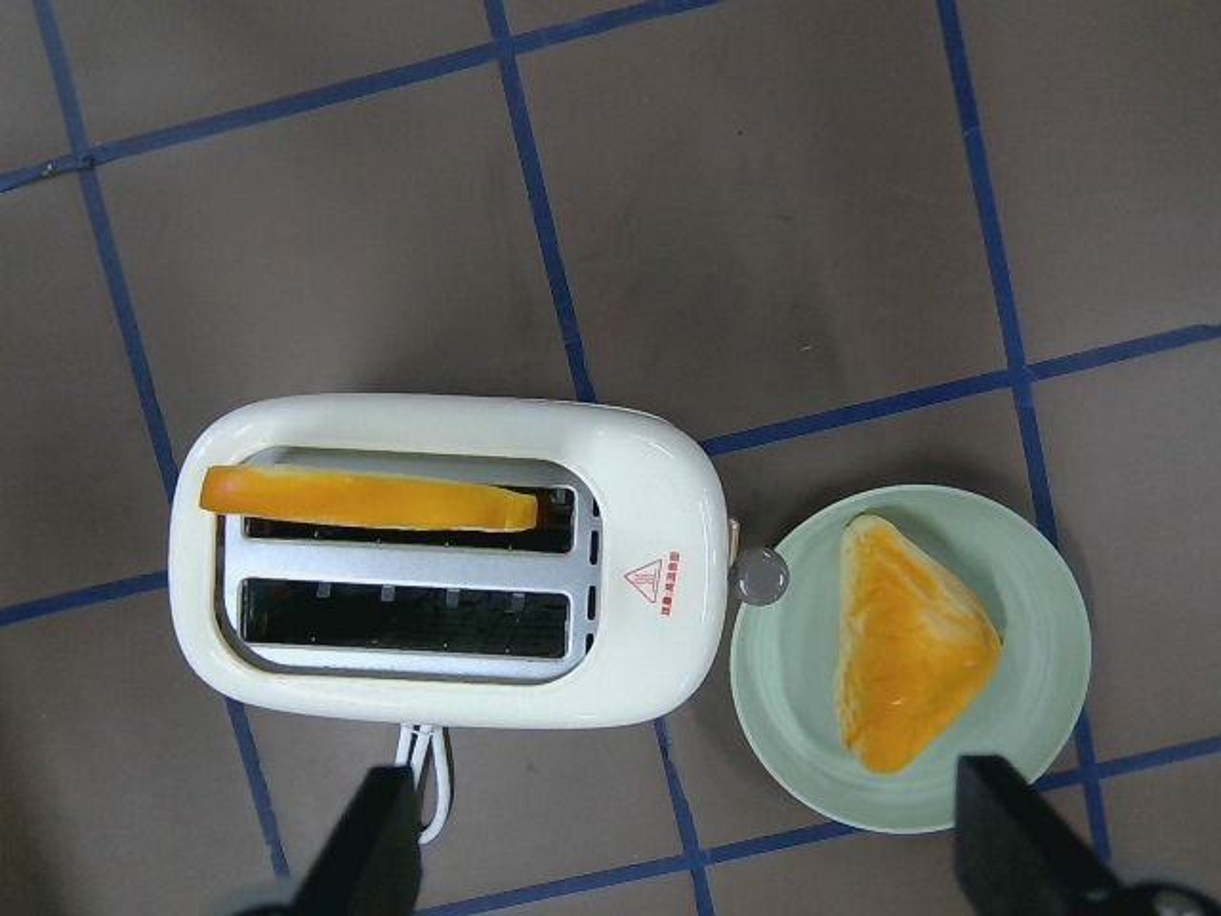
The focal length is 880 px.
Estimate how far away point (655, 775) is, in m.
0.53
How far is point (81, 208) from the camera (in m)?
0.49
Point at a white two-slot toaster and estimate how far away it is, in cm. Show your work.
Pixel: (579, 621)
Edge pixels: (171, 545), (726, 575)
Span in the image = √((726 - 171)² + (575 - 545)²) = 556 px
True span ≈ 21.9 cm
Distance from the camera = focal length · true span / span in the image = 880 · 21.9 / 556 = 34.7 cm
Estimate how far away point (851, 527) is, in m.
0.49
